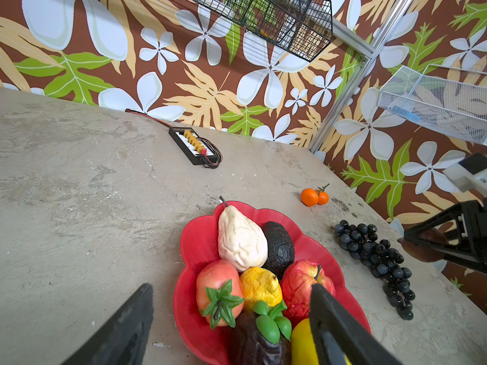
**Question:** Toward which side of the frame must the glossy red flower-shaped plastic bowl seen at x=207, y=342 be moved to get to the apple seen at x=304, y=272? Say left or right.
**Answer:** right

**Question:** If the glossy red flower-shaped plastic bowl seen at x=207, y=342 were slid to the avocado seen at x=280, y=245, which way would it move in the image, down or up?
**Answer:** up

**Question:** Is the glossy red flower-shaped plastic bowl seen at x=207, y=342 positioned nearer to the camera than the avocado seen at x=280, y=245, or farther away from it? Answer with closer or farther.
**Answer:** closer

